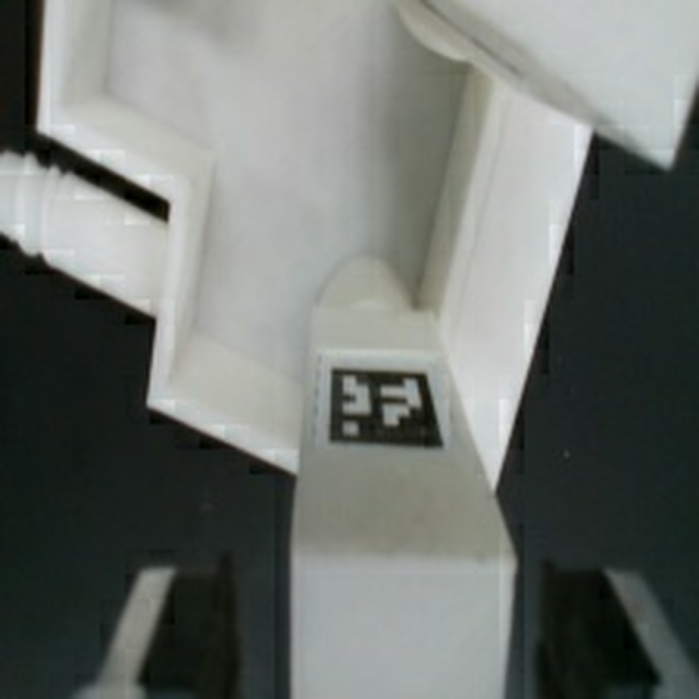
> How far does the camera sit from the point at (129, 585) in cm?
16.9
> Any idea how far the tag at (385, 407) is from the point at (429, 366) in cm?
1.6
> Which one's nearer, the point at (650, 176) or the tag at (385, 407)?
tag at (385, 407)
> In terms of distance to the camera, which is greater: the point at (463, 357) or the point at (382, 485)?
point at (463, 357)
